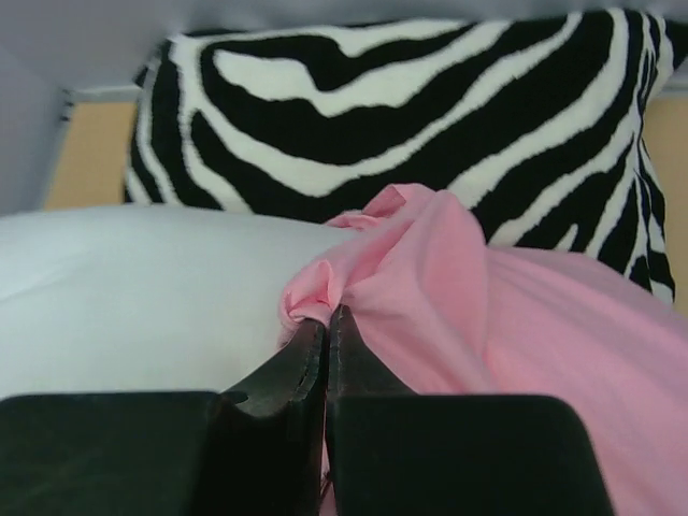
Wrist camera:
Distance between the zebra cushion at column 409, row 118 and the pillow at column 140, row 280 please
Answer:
29.0 cm.
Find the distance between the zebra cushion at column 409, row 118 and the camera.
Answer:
41.7 cm.
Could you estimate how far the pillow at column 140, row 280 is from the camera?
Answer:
25.5 cm.
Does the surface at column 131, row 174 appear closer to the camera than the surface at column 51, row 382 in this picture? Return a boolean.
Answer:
False
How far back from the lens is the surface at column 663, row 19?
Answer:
45.8 cm.
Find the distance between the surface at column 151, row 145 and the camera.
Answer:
48.1 cm.
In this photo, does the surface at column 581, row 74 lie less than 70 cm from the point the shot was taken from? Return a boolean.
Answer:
True
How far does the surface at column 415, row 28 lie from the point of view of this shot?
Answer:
46.5 cm.
